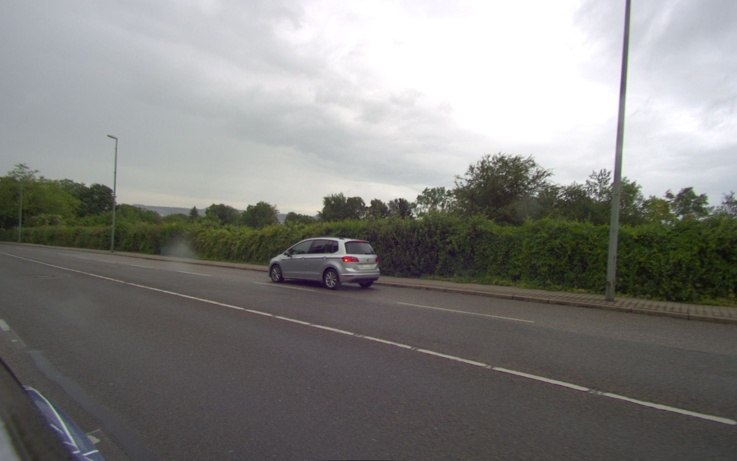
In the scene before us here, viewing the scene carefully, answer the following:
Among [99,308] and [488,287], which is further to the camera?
[488,287]

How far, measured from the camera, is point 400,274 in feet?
37.1

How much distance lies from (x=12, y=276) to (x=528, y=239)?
19304 millimetres

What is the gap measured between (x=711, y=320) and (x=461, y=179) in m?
11.4

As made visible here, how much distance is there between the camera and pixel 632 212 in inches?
2359

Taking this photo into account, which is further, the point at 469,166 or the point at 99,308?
the point at 469,166

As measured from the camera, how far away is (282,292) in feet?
35.1

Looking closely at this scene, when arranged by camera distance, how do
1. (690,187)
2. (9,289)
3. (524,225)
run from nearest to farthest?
(9,289), (524,225), (690,187)

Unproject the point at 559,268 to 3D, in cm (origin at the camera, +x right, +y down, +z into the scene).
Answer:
(608, 119, 1186)

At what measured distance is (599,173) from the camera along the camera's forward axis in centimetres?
6872

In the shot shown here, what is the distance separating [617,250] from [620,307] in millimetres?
1479

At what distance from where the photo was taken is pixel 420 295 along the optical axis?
11.0 meters

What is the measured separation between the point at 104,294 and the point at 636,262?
1436cm

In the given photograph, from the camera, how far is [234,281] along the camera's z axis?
14.0 metres

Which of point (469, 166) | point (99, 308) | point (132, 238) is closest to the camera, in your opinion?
point (99, 308)

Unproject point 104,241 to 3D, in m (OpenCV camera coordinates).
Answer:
(-27.20, 1.23, 40.30)

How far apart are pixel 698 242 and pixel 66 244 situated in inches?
2341

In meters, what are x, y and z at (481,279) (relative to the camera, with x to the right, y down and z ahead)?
(4.11, 1.69, 13.28)

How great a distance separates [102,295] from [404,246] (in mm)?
10333

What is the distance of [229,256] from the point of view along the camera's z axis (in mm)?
24267

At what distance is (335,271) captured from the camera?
37.0ft

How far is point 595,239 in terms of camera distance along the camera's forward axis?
11.2m

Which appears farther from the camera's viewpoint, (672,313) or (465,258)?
(465,258)
